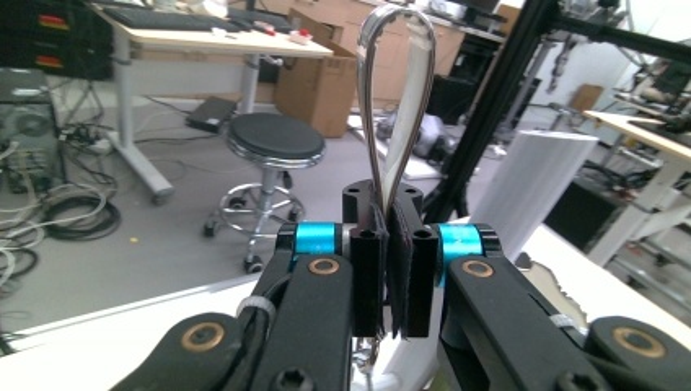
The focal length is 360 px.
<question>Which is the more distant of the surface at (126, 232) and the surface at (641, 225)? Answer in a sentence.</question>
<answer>The surface at (641, 225) is the farther one.</answer>
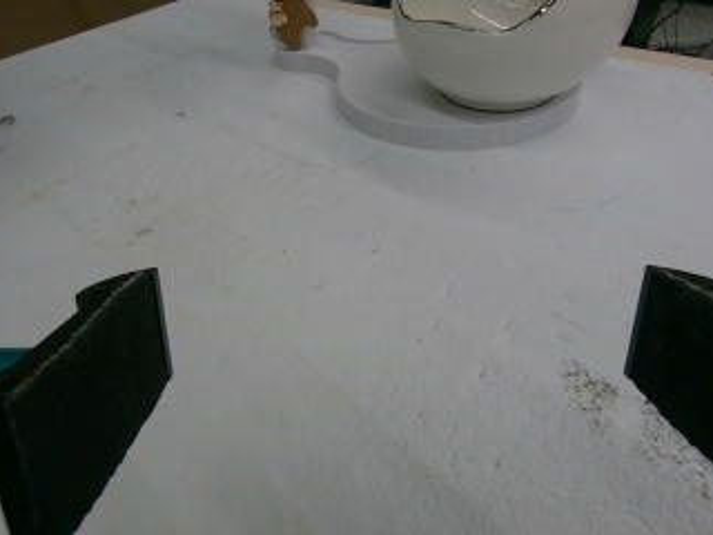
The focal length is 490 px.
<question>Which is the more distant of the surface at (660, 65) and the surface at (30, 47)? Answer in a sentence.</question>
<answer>The surface at (30, 47) is the farther one.</answer>
